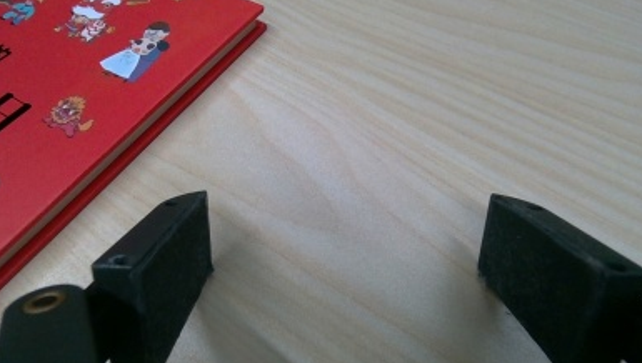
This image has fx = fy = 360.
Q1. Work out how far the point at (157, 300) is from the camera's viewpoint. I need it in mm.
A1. approx. 62 mm

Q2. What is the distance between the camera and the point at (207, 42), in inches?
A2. approx. 5.2 in

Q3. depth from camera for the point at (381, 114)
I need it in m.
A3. approx. 0.131 m

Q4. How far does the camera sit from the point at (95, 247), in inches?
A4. approx. 4.0 in

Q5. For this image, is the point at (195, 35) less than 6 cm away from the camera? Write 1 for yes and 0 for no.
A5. 0

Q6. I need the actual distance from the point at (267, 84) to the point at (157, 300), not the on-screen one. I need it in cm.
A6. approx. 9.5 cm

